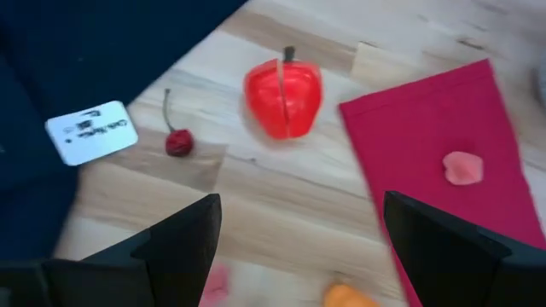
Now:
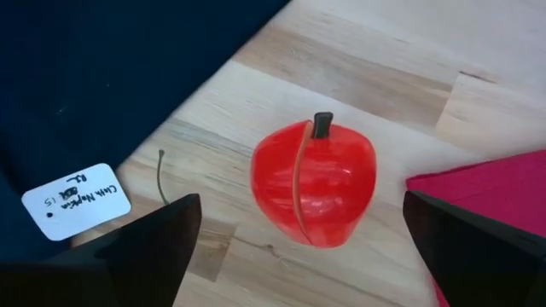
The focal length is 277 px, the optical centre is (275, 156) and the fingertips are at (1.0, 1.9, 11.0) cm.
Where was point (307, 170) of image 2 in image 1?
[284, 81]
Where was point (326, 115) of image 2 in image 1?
[291, 47]
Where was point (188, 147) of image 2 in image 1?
[186, 89]
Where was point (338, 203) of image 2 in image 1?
[304, 102]
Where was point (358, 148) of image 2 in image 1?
[312, 70]
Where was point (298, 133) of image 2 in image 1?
[274, 63]
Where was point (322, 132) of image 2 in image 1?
[290, 61]
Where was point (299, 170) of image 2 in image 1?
[280, 80]
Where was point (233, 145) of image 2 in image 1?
[221, 87]
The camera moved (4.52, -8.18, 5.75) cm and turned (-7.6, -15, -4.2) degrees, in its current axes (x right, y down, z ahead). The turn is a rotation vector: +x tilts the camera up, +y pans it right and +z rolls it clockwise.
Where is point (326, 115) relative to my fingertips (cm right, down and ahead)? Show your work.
In image 1: (291, 47)
Lens distortion: small
With the camera's turn undone = (291, 47) rotated by (7.6, 15, 4.2) degrees = (381, -2)
Parallax in y = -2 - 115 = -117 px
Pixels from centre = -2 - 156 = -158 px
Depth = (focal length * move down - pixels from centre * move ahead) / parallax = (277 * (-8.18) - (-158) * 5.75) / (-117) = (-2265.86 - (-908.5)) / (-117) = -1357.36 / (-117) = 11.6 cm
Right of the camera = (x - centre x) * depth / focal length = (326 - 275) * 11.6 / 277 = 2.1 cm
Down from the camera = (y - centre y) * depth / focal length = (115 - 156) * 11.6 / 277 = -1.7 cm
Offset = (right, down, depth) - fingertips = (2.1, -1.7, 11.6) - (1.0, 1.9, 11.0) = (1.1, -3.6, 0.6) cm
Between the fingers? no
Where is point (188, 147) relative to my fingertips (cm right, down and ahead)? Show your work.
In image 1: (186, 89)
Lens distortion: small
With the camera's turn undone = (186, 89) rotated by (7.6, 15, 4.2) degrees = (266, 49)
Parallax in y = 49 - 147 = -98 px
Pixels from centre = 49 - 156 = -107 px
Depth = (focal length * move down - pixels from centre * move ahead) / parallax = (277 * (-8.18) - (-107) * 5.75) / (-98) = (-2265.86 - (-615.25)) / (-98) = -1650.61 / (-98) = 16.8 cm
Right of the camera = (x - centre x) * depth / focal length = (188 - 275) * 16.8 / 277 = -5.3 cm
Down from the camera = (y - centre y) * depth / focal length = (147 - 156) * 16.8 / 277 = -0.5 cm
Offset = (right, down, depth) - fingertips = (-5.3, -0.5, 16.8) - (1.0, 1.9, 11.0) = (-6.3, -2.4, 5.8) cm
Between the fingers? no
